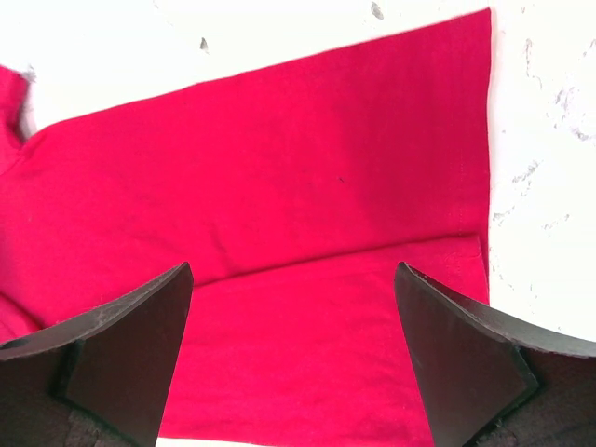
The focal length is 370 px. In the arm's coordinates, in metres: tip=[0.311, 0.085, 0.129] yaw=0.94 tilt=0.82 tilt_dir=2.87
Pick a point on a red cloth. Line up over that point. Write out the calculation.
Red cloth: at (296, 177)
Spot straight below the gripper: (350, 237)
Error right in the image ≈ -0.039 m
Error up in the image ≈ 0.042 m
Image right, in the arm's axes = (cos(yaw), sin(yaw)) = (cos(0.94), sin(0.94)) = (0.590, 0.808)
Image up, in the arm's axes = (-sin(yaw), cos(yaw)) = (-0.808, 0.590)
Move = error right · image right + error up · image up = -0.039 · (0.590, 0.808) + 0.042 · (-0.808, 0.590) = (-0.057, -0.007) m
Goal = tip + move = (0.311, 0.085) + (-0.057, -0.007) = (0.254, 0.078) m
Length of the move = √((-0.057)² + (-0.007)²) = 0.057 m
Already lined up (within 0.02 m)? 0.057 ≥ 0.02, so no
